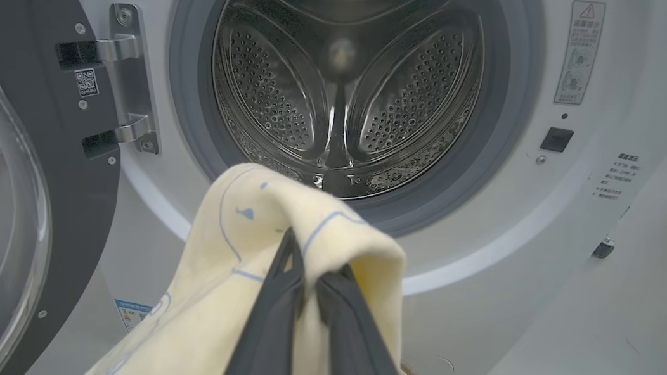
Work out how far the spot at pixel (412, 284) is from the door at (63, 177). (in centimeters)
37.0 cm

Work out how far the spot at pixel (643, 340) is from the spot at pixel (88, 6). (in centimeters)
109.7 cm

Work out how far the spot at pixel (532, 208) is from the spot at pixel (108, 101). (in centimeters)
40.7 cm

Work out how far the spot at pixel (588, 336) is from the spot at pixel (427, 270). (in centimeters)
56.9 cm

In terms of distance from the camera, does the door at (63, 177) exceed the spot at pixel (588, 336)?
no

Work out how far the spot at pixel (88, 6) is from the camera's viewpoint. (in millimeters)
211 mm

